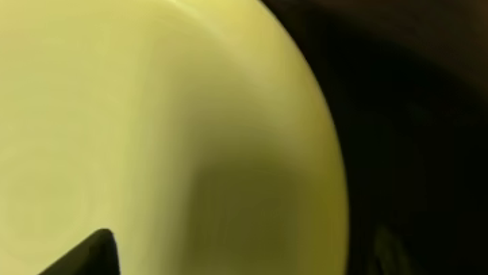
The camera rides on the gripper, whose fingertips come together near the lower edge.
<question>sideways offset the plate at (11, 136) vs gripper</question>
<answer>left 7.3 centimetres</answer>
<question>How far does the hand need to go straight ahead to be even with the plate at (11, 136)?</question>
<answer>approx. 5.3 centimetres</answer>
